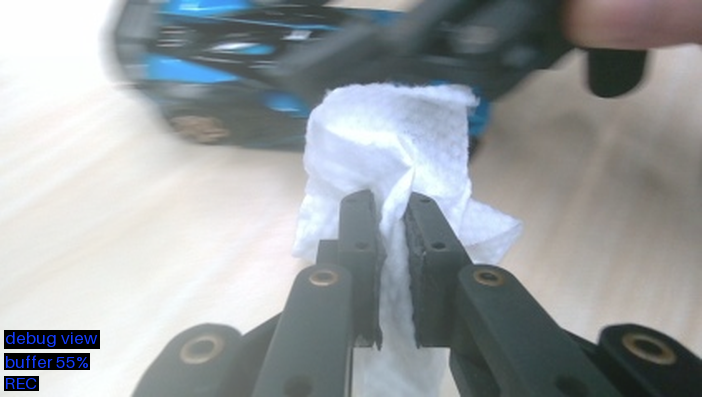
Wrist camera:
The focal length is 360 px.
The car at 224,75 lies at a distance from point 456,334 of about 111 mm.
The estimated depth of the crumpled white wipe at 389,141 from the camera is 83 mm.
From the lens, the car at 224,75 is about 126 mm away.
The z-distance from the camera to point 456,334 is 66 mm.
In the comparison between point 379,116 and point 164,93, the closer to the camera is point 379,116.
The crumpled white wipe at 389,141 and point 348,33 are 41 mm apart.
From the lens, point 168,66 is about 123 mm away.
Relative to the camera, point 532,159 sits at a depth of 168 mm.
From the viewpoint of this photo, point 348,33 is 104 mm away.
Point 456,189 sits 96 mm from the camera.
